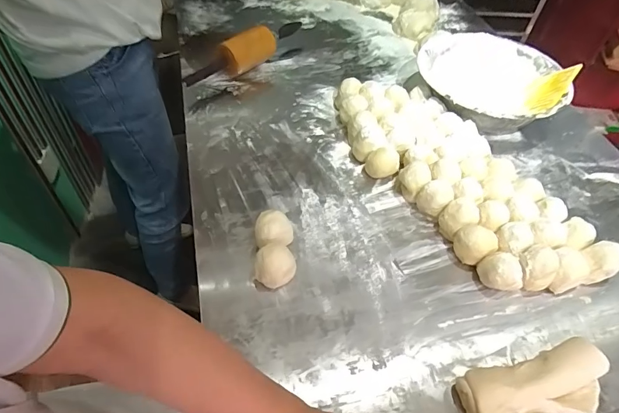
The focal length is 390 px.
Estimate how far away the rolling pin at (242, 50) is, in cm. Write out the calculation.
Opposite edges: (184, 83), (300, 22)
True size ≈ 28.2 cm
Size in the image = √((300 - 184)² + (83 - 22)²) = 131 px
Distance from the camera = focal length × true size / size in the image = 390 × 28.2 / 131 = 84.0 cm
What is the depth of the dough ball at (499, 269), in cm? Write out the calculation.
Opposite edges: (476, 271), (522, 271)
True size ≈ 6.4 cm
Size in the image = 522 - 476 = 46 px
Distance from the camera = focal length × true size / size in the image = 390 × 6.4 / 46 = 54.3 cm
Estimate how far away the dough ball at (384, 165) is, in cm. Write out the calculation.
Opposite edges: (364, 163), (400, 163)
True size ≈ 6.0 cm
Size in the image = 400 - 364 = 36 px
Distance from the camera = focal length × true size / size in the image = 390 × 6.0 / 36 = 65.0 cm
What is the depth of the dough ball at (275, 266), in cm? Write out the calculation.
Opposite edges: (274, 243), (274, 289)
True size ≈ 6.2 cm
Size in the image = 289 - 243 = 46 px
Distance from the camera = focal length × true size / size in the image = 390 × 6.2 / 46 = 52.6 cm
